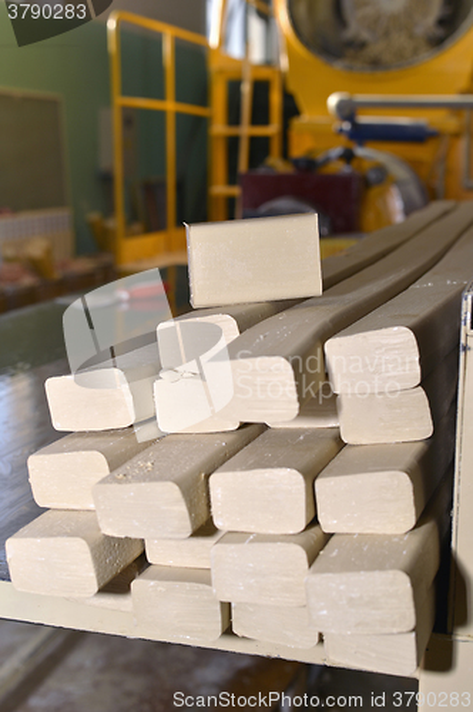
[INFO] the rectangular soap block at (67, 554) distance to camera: 97.8 centimetres
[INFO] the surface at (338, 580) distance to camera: 89.8 centimetres
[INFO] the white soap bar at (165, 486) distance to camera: 92.6 centimetres
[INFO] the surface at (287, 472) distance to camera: 93.0 centimetres
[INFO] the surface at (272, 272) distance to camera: 101.9 centimetres
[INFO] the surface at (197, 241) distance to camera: 99.3 centimetres
